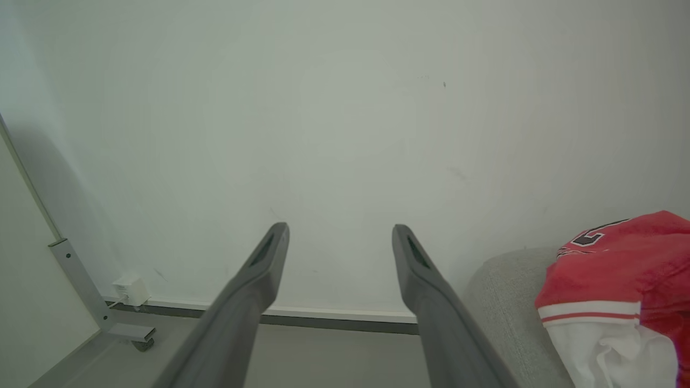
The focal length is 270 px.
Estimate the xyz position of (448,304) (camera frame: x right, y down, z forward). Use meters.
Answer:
(0.030, 0.025, 0.073)

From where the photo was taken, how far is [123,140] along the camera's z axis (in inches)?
26.18

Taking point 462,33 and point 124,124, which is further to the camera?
point 124,124

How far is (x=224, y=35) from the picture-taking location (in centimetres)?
50.6

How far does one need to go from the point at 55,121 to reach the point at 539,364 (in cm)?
117.7

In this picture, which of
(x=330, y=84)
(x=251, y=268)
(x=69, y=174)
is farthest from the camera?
(x=69, y=174)

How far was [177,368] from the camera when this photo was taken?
54mm

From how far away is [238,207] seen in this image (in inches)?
26.12

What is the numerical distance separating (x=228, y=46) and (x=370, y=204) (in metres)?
0.430

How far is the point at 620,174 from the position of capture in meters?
0.436

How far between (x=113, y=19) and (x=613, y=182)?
106.4 cm

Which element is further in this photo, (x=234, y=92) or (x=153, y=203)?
(x=153, y=203)

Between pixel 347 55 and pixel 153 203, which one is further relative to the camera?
pixel 153 203

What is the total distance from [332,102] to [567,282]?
455mm

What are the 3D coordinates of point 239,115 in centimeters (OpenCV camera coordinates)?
(-22.4, -21.7, 56.6)

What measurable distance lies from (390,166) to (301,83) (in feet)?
0.786

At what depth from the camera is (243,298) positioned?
0.074 metres

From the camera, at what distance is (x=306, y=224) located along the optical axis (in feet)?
2.086

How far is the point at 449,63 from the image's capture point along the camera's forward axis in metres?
0.437

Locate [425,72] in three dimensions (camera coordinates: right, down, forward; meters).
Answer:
(0.144, -0.250, 0.451)

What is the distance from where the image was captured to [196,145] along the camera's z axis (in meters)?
0.620

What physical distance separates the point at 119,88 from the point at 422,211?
30.17 inches

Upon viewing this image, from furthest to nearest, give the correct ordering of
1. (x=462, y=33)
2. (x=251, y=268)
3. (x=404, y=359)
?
(x=404, y=359)
(x=462, y=33)
(x=251, y=268)
